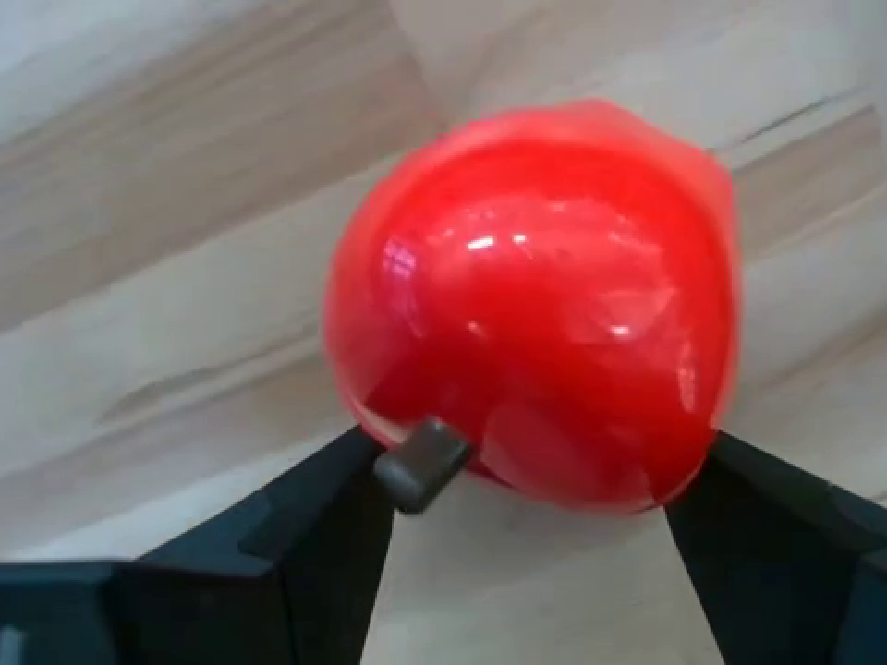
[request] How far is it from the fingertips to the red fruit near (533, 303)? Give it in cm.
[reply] 5 centimetres
